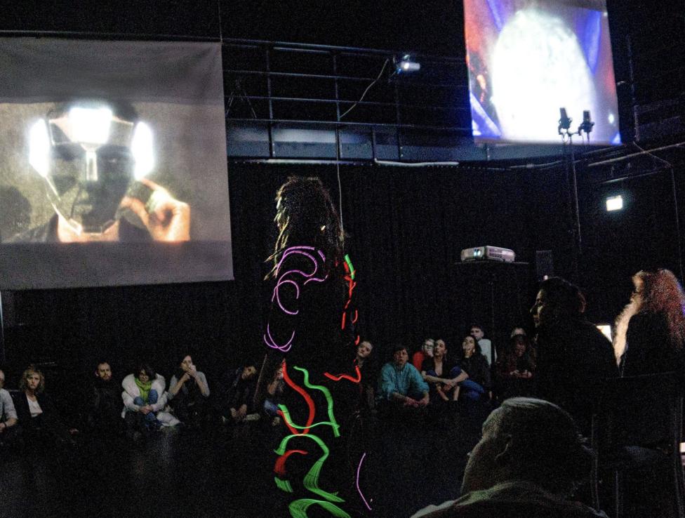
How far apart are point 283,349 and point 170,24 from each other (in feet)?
15.6

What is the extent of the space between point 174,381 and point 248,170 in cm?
255

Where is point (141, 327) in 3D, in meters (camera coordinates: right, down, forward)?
(-2.25, 0.77, 7.41)

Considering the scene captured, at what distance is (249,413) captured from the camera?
23.9 feet

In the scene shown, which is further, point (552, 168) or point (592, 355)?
point (552, 168)

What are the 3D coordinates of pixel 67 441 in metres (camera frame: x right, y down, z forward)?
(-2.57, 1.70, 6.18)

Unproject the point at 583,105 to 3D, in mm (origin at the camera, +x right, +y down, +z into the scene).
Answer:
(2479, -1577, 6812)

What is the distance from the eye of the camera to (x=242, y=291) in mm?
7730

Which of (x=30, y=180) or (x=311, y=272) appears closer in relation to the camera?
(x=311, y=272)

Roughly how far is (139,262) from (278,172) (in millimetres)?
3143

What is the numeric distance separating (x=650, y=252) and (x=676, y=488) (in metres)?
5.30

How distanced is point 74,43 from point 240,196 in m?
3.12

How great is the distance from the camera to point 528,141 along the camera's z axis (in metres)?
6.61

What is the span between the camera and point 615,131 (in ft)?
22.9

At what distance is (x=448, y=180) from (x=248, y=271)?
2.97m

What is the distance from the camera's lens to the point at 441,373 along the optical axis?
761 centimetres

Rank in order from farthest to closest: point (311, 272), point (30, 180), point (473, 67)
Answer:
point (473, 67) > point (30, 180) > point (311, 272)

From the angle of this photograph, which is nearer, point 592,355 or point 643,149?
point 592,355

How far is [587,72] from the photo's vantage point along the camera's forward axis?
683 cm

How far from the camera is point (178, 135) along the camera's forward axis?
5.11 metres

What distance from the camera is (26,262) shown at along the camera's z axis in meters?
4.73

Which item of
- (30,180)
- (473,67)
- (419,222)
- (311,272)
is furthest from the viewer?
(419,222)

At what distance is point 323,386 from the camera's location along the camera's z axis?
2332 mm
